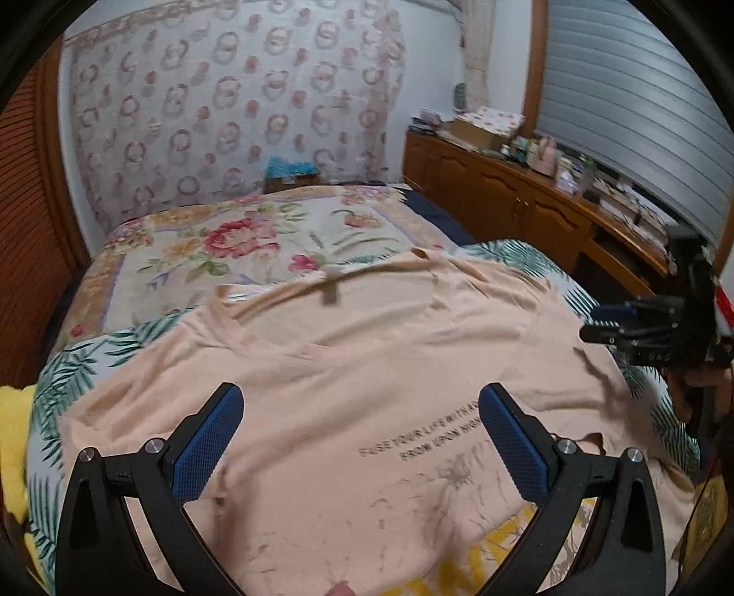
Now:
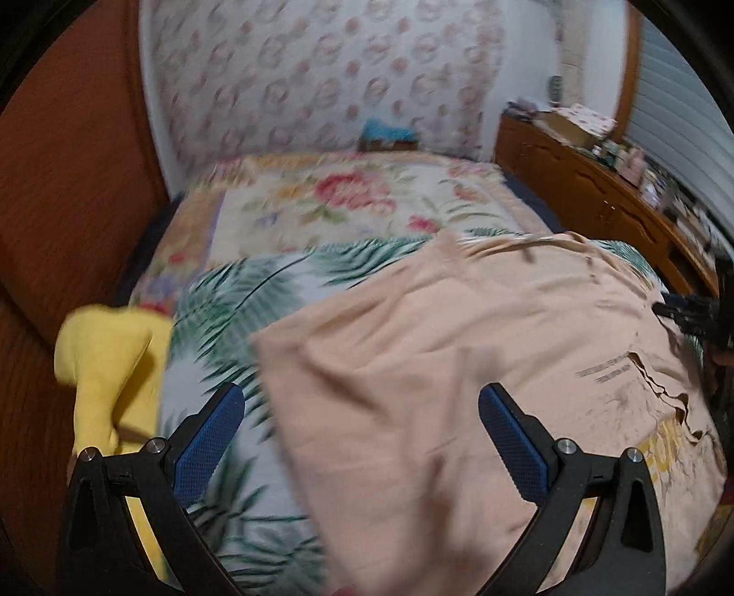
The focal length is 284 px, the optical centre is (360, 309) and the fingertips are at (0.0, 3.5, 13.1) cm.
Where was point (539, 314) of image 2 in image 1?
[311, 377]
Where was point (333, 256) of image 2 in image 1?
[127, 336]
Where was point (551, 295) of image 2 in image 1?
[344, 344]
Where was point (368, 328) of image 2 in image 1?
[122, 414]
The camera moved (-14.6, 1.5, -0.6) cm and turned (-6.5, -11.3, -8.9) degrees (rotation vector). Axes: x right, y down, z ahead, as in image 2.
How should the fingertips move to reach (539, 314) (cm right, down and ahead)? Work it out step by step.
In image 1: (311, 377)
Lens distortion: too large to triangulate
Depth by eye: about 19.9 cm
Right of the camera: about 14.6 cm
Down from the camera: about 0.4 cm
From the fingertips = (right, down, depth) - fingertips = (14.6, 0.4, 19.9) - (0.0, 3.5, 13.1) = (14.6, -3.1, 6.8) cm
Between the fingers? no
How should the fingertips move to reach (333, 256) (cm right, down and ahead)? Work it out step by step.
In image 1: (127, 336)
Lens distortion: too large to triangulate
Depth by eye: about 22.8 cm
Right of the camera = (x - centre x) * depth / focal length = (333 - 360) * 22.8 / 284 = -2.2 cm
Down from the camera = (y - centre y) * depth / focal length = (256 - 309) * 22.8 / 284 = -4.3 cm
From the fingertips = (right, down, depth) - fingertips = (-2.2, -4.3, 22.8) - (0.0, 3.5, 13.1) = (-2.2, -7.8, 9.7) cm
Between the fingers? no
